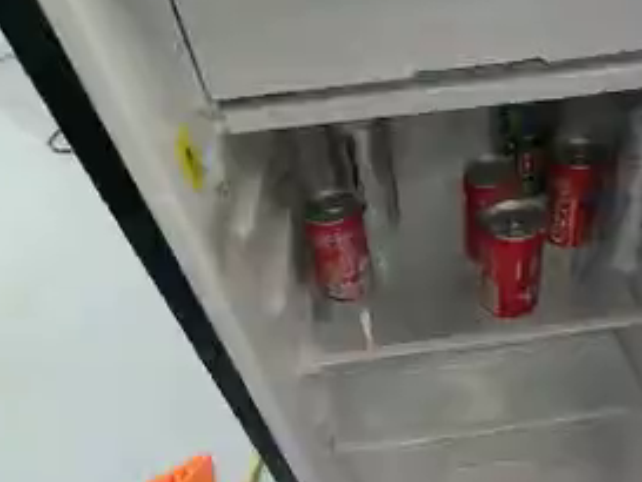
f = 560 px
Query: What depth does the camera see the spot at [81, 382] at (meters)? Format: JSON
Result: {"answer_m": 1.116}
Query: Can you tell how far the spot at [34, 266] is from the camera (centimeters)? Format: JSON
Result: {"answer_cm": 142.8}
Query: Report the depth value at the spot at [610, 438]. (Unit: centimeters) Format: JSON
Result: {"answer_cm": 72.4}
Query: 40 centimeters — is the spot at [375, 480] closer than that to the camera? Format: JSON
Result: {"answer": false}
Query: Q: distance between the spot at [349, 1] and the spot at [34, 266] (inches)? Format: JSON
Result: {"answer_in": 50.5}
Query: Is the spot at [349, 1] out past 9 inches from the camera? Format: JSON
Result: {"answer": true}
